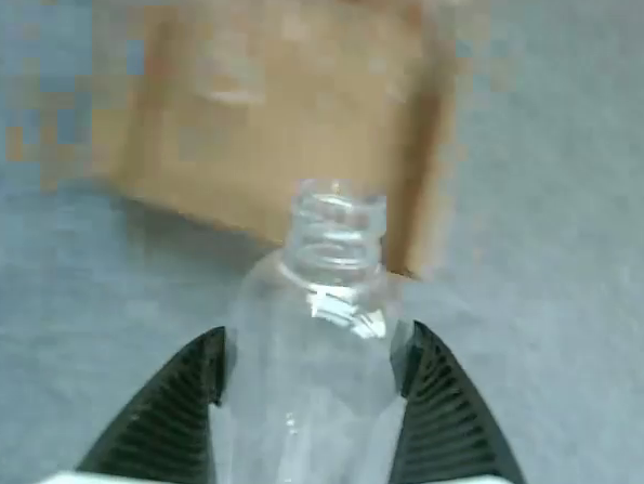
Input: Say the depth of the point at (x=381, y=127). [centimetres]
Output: 27.1 cm.
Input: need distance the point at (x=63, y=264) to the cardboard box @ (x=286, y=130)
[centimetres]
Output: 13.2 cm.
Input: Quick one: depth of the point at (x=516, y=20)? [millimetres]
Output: 288 mm.
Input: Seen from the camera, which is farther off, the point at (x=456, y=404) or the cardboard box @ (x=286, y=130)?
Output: The cardboard box @ (x=286, y=130).
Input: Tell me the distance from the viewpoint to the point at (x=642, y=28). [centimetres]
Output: 29.9 cm.
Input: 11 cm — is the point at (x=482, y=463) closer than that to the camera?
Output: Yes.
